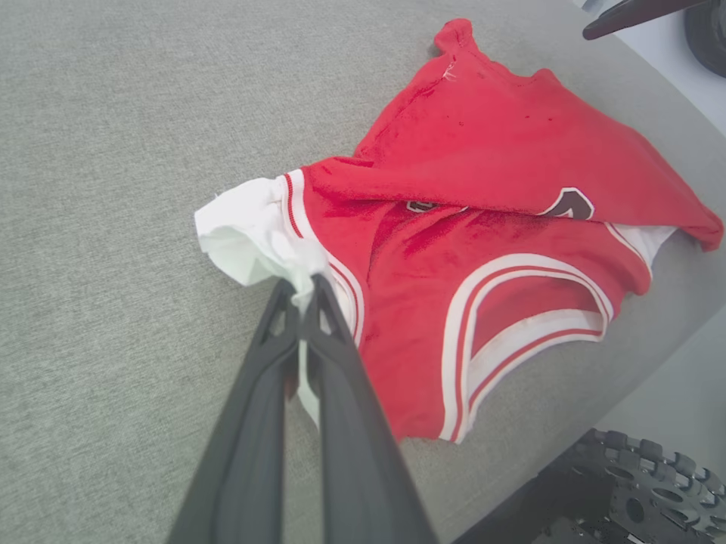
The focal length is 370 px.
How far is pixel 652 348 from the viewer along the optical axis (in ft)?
0.958

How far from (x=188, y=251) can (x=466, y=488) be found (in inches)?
7.86

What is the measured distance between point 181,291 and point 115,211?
62 millimetres

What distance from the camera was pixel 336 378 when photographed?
0.228 feet

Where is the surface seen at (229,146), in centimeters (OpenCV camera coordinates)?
(-8.7, -8.3, 23.2)

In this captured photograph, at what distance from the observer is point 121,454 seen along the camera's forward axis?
0.152m

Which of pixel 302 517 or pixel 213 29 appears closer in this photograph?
pixel 302 517

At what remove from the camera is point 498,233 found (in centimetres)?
26.1

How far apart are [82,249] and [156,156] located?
0.239 ft

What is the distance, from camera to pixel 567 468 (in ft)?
1.716

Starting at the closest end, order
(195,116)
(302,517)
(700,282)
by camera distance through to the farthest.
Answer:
(302,517) < (195,116) < (700,282)

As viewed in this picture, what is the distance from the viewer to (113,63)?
24.0 cm

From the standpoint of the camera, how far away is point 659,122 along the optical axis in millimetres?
426

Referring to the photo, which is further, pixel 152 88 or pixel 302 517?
pixel 152 88

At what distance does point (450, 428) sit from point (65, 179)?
25.3 centimetres

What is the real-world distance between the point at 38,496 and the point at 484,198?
0.909 ft

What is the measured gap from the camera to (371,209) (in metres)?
0.228

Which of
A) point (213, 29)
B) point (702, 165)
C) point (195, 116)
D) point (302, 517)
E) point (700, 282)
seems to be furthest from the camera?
point (702, 165)

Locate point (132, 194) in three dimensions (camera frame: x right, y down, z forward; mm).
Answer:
(-133, -45, 198)

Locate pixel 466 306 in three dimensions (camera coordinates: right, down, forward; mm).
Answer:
(59, 19, 223)

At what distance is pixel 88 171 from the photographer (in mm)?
196

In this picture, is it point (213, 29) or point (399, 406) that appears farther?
point (213, 29)

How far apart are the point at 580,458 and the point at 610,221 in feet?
1.276
